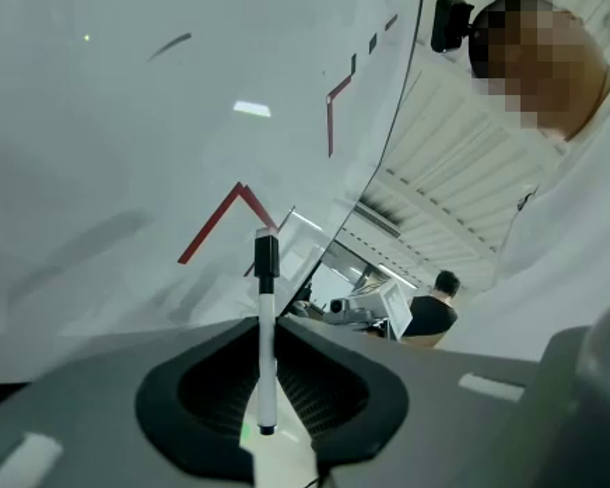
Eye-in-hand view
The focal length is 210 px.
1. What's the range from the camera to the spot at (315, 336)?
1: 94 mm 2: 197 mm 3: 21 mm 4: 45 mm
1
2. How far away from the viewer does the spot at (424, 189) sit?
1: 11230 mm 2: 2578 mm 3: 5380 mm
2
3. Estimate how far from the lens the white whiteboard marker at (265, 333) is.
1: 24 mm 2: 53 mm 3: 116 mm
3
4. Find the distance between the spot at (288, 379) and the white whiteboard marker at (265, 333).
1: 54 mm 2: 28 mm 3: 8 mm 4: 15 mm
2
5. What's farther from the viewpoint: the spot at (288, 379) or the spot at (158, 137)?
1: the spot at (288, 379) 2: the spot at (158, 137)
1
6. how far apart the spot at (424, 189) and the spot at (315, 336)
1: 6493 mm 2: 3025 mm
2
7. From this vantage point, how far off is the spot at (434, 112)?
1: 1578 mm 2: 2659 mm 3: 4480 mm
1
